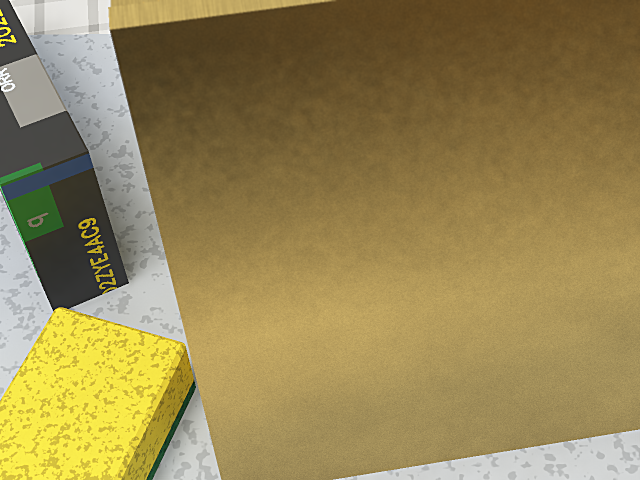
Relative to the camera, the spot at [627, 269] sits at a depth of 33 centimetres.
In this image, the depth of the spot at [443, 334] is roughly 35 centimetres.
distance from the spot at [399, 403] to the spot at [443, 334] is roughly 5 centimetres
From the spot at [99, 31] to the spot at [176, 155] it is 36 centimetres.
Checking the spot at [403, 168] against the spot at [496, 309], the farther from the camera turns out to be the spot at [496, 309].
